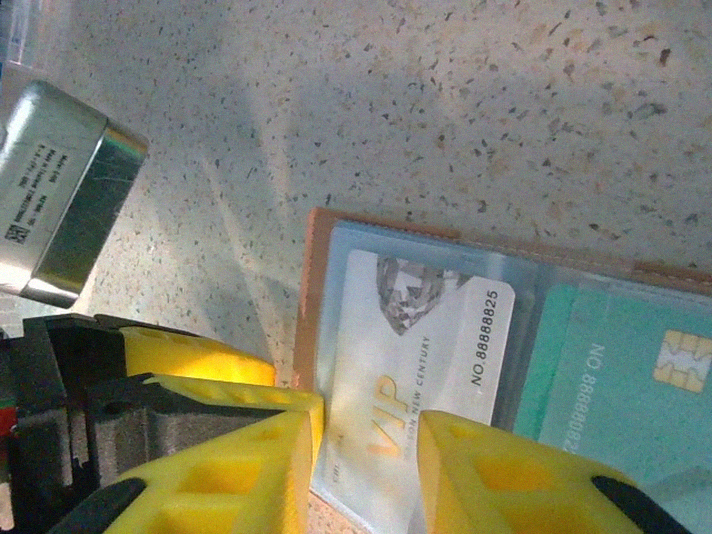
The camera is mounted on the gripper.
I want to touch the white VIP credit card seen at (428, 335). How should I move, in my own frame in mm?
right by 19 mm, up by 0 mm and forward by 36 mm
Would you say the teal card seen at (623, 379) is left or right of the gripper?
right
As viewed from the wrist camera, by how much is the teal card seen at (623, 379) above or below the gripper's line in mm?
up by 9 mm
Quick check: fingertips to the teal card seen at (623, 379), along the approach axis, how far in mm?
about 7 mm
